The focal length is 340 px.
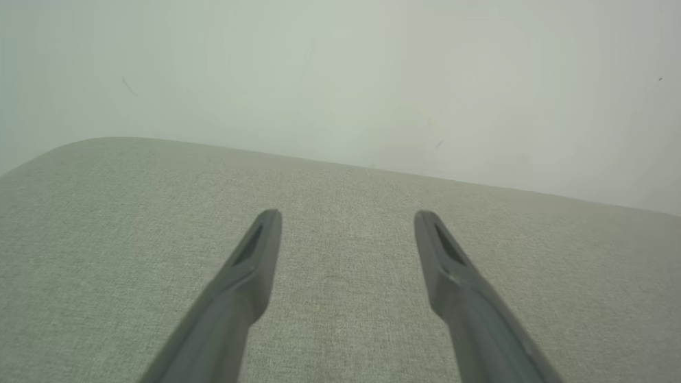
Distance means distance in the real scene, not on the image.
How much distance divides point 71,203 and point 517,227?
46.7 centimetres

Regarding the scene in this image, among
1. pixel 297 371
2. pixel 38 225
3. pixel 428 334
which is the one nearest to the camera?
pixel 297 371

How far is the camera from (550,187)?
71.9 cm

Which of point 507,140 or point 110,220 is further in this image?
point 507,140

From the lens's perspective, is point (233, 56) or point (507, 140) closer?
point (233, 56)

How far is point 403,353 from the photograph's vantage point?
8.46 inches

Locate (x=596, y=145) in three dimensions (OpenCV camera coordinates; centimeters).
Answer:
(53.2, -9.6, 68.2)

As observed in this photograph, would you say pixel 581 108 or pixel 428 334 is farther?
pixel 581 108

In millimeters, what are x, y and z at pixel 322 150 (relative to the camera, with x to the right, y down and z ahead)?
(-34, -82, 669)

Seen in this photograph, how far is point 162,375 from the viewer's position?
5.5 centimetres

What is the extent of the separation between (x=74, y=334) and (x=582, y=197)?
0.89m

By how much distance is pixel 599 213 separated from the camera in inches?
18.52

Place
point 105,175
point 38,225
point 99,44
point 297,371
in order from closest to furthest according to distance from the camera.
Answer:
1. point 297,371
2. point 38,225
3. point 105,175
4. point 99,44

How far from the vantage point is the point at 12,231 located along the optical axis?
0.859 feet

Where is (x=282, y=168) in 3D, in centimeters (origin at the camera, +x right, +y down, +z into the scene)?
(-7.2, -2.9, 42.5)

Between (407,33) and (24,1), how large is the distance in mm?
645

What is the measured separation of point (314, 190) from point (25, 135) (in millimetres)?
657

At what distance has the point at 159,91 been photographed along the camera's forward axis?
0.61m

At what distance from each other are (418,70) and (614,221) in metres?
0.39

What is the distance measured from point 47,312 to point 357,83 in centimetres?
54.5

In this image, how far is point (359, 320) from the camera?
0.23 m

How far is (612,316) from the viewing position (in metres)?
0.27

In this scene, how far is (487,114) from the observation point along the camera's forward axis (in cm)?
64.8
